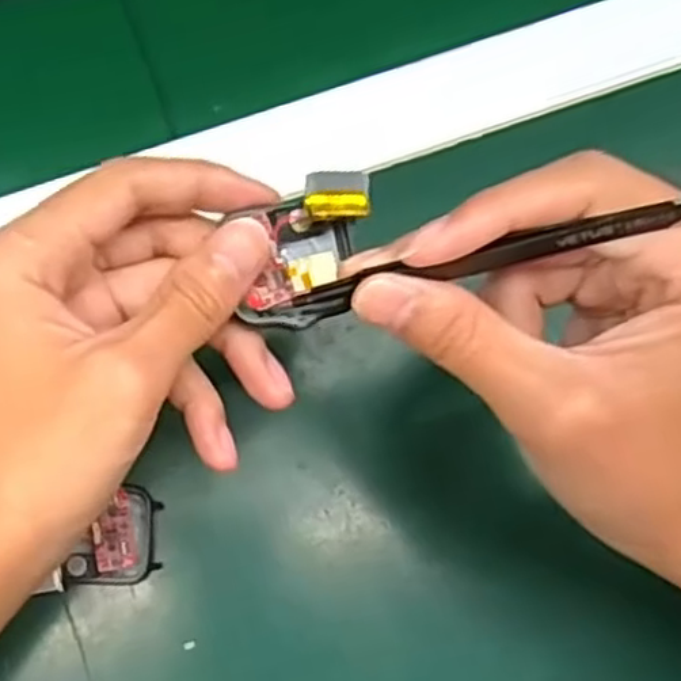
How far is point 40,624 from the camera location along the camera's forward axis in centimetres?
30.8

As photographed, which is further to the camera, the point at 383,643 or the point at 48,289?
the point at 383,643

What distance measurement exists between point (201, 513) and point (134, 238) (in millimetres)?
120

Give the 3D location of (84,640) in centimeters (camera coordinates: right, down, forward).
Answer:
(-9.6, 11.3, 31.0)

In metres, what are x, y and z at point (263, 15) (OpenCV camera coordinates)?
(-0.037, -0.147, 0.408)

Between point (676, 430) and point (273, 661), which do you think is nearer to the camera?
point (676, 430)

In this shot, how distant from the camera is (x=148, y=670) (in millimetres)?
315

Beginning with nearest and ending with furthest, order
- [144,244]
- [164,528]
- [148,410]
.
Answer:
1. [148,410]
2. [144,244]
3. [164,528]

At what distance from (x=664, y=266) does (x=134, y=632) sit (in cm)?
21.8

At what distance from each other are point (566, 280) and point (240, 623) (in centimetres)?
17.4

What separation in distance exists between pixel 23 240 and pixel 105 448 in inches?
2.47

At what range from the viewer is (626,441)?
0.246m

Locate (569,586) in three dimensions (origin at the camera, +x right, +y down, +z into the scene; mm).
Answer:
(90, 100, 364)

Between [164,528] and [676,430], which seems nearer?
[676,430]

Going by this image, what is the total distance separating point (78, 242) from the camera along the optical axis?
0.244 meters

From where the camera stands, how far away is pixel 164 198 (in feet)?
0.847

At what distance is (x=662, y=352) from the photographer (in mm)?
249

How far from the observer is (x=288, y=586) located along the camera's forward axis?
343mm

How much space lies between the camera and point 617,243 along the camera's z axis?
245mm

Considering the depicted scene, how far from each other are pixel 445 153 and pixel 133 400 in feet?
0.704

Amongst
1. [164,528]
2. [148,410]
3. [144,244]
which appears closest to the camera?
[148,410]

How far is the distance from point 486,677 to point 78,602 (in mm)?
163

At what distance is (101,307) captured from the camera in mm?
268
